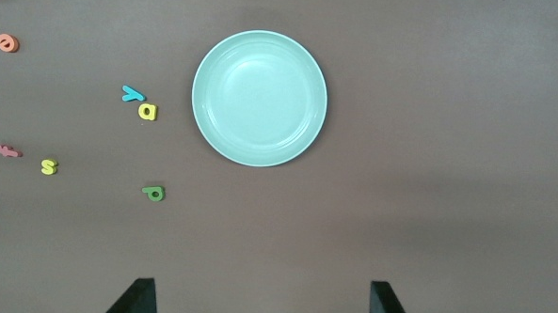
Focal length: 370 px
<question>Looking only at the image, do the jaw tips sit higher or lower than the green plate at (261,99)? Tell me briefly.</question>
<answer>The jaw tips are lower in the image.</answer>
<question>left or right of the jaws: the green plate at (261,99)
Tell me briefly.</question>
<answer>The green plate is positioned to the gripper's left.</answer>
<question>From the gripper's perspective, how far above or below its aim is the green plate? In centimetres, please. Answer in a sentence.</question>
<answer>According to the wrist camera, the green plate sits relative to the claw's center line at 10.1 cm up.</answer>
